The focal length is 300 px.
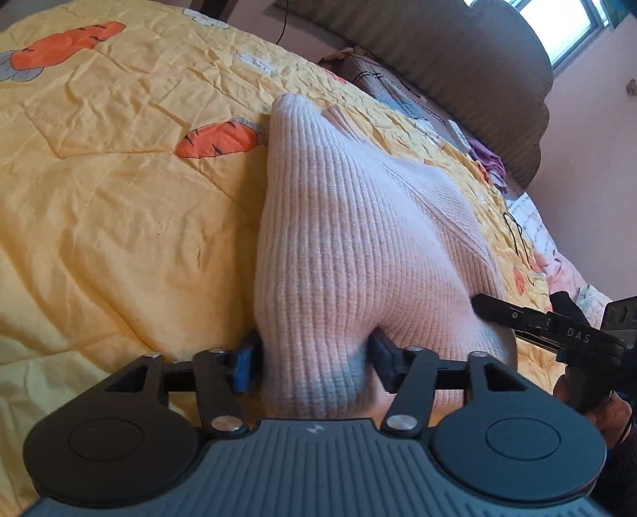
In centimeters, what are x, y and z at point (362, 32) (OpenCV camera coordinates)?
(21.2, -103.8, 101.7)

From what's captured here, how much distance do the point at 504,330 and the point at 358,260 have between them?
0.531 feet

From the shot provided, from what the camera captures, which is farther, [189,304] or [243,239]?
[243,239]

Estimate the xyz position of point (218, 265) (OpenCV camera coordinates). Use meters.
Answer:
(-0.058, 0.000, 0.174)

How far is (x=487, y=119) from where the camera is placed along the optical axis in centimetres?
141.6

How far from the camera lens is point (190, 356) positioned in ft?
0.446

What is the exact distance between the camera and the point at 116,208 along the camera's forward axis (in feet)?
0.497

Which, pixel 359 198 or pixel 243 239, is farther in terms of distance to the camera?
pixel 243 239

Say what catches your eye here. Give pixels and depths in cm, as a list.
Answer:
- white remote (456, 133): 104.4 cm
- yellow quilt (100, 179): 15.2 cm
- padded headboard (458, 60): 110.9 cm
- purple cloth (488, 157): 106.6 cm
- pillow (390, 88): 88.1 cm
- pale pink ribbed knit sweater (339, 223): 14.5 cm

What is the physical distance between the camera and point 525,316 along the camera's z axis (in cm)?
17.8

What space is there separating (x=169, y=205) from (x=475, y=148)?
1311mm

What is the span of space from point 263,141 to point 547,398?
28.9 centimetres

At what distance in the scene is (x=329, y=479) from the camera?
45 millimetres

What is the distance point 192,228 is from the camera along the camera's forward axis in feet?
0.583

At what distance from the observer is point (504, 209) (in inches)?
27.88

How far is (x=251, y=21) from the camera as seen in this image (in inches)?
36.54

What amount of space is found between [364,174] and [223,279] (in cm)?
10.6
